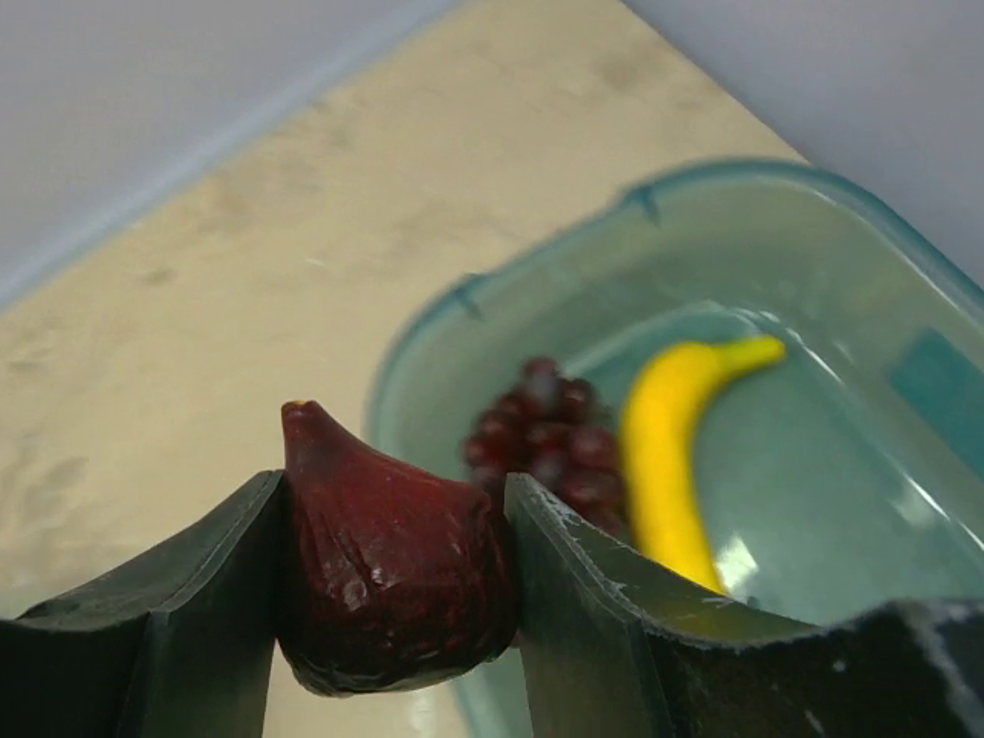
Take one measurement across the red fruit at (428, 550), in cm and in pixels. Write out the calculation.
Actual size ≈ 4.0 cm
Opposite edges: (286, 548), (511, 552)
Size in pixels = √((511 − 286)² + (552 − 548)²) = 225 px
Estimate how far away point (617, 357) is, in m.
0.37
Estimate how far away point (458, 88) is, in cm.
49.2
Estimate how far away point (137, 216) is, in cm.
55.7
